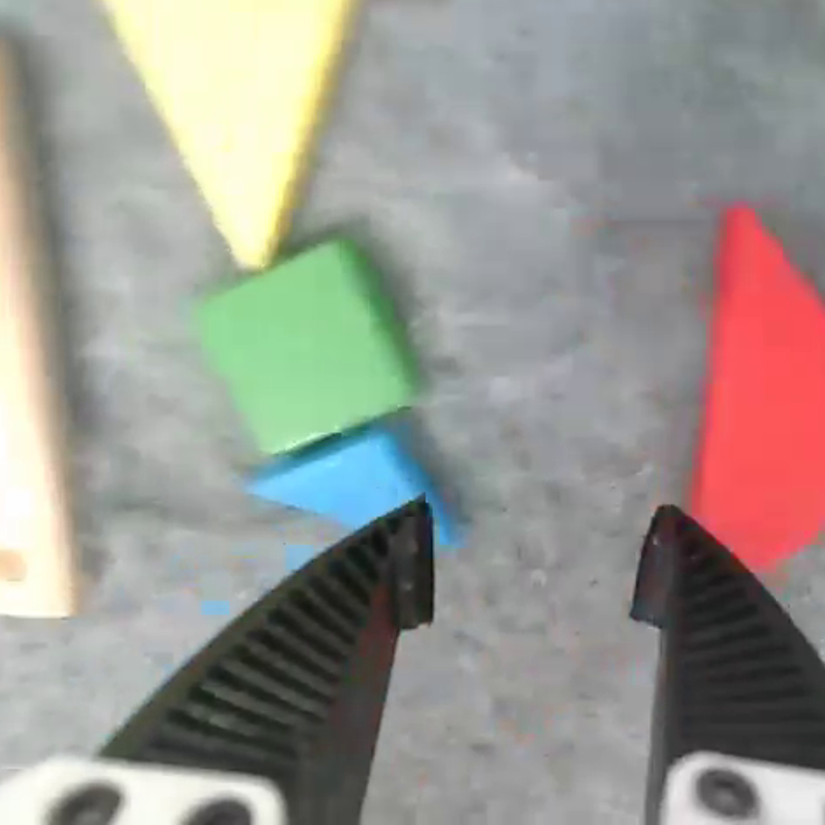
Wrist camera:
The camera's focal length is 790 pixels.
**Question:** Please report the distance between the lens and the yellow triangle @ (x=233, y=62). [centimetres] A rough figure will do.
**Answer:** 14

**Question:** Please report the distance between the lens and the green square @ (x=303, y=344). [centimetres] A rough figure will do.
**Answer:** 16

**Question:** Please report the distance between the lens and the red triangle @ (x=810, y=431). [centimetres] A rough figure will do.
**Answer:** 18

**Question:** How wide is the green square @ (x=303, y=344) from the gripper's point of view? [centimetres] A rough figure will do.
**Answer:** 4

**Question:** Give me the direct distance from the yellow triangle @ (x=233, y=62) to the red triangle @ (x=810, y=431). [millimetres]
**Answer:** 142

